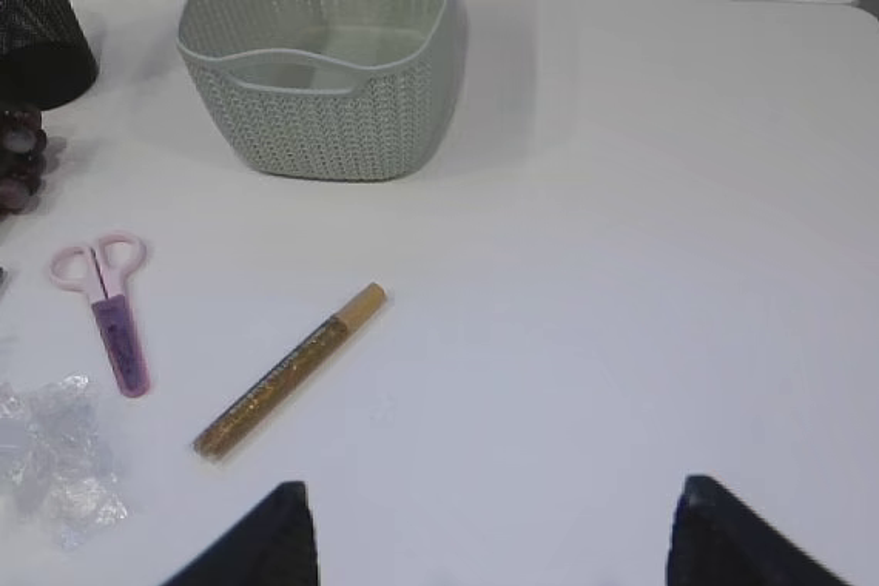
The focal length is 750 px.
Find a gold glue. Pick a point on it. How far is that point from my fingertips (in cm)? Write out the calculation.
Where the fingertips would meet: at (489, 499), depth ≈ 12.1 cm
Gold glue: at (290, 370), depth ≈ 39.0 cm
Forward = object depth − fingertip depth = 39.0 − 12.1 = 26.9 cm
Right of the fingertips ≈ -10.5 cm
Down from the fingertips ≈ -1.0 cm
Distance = √(forward² + right² + down²) = √(26.9² + (-10.5)² + (-1.0)²) = 28.9 cm
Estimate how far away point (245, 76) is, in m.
0.42
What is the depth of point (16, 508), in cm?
35.4
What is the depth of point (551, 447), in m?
0.38
